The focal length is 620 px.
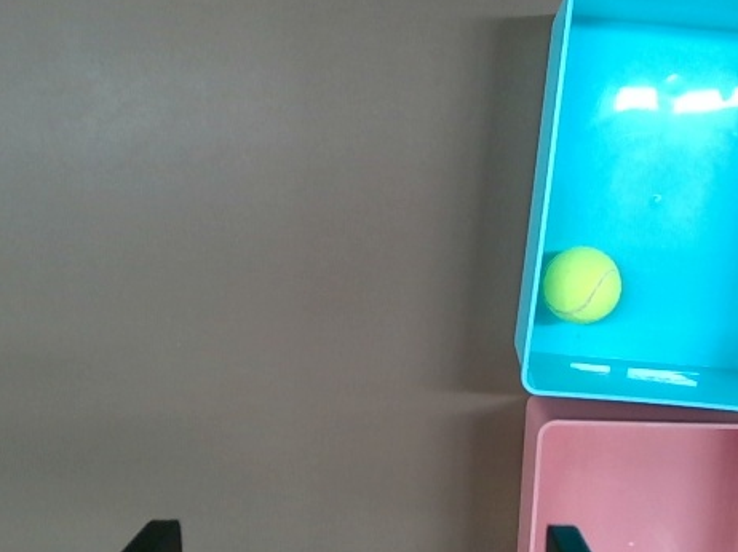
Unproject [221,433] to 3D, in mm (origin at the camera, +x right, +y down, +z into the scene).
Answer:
(-138, 148, 581)

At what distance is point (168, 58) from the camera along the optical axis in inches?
21.20

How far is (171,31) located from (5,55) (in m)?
0.143

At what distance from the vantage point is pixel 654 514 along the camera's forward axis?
1.866 ft

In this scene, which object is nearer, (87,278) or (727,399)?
(727,399)

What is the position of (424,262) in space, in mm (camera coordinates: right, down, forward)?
(49, -11, 544)

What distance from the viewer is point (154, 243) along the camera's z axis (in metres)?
0.561

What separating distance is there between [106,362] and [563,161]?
0.449 meters

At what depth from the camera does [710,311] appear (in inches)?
21.07

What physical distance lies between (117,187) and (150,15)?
0.146 meters

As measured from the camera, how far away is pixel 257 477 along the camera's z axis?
1.917 ft

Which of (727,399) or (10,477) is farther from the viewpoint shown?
(10,477)

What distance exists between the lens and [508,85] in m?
0.519

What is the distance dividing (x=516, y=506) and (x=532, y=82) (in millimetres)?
386

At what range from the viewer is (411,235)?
1.776 ft

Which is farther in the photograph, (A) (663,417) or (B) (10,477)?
(B) (10,477)

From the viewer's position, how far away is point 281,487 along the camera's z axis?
0.584 metres

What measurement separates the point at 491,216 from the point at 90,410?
412 mm

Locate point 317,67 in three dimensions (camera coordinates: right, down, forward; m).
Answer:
(-0.042, -0.173, 0.529)

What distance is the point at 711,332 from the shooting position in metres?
0.537

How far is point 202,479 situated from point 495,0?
50.1 cm
